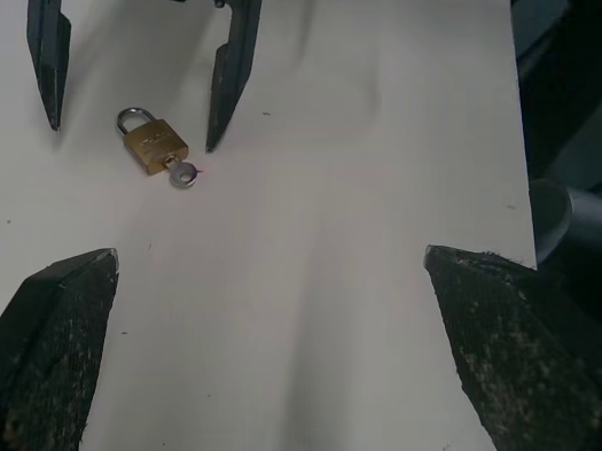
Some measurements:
The distance from the camera to the brass padlock located at <155, 144> is 205 millimetres.
The width of the brass padlock located at <155, 144> is 22 millimetres.
